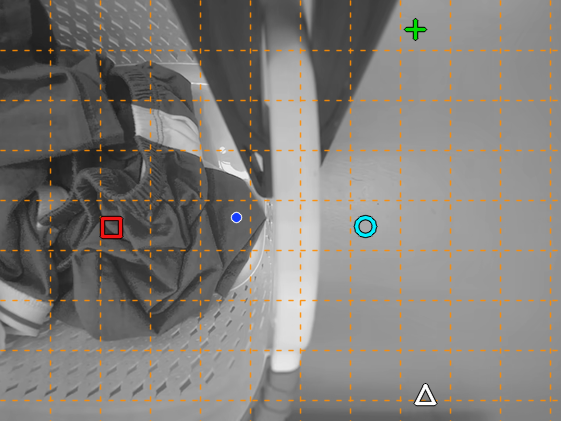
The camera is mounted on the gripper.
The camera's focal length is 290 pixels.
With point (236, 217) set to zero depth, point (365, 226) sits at 6.0 cm.
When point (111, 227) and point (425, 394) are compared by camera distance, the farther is point (425, 394).
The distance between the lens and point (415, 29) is 20.7 cm.
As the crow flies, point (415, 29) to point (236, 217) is 19.6 cm.
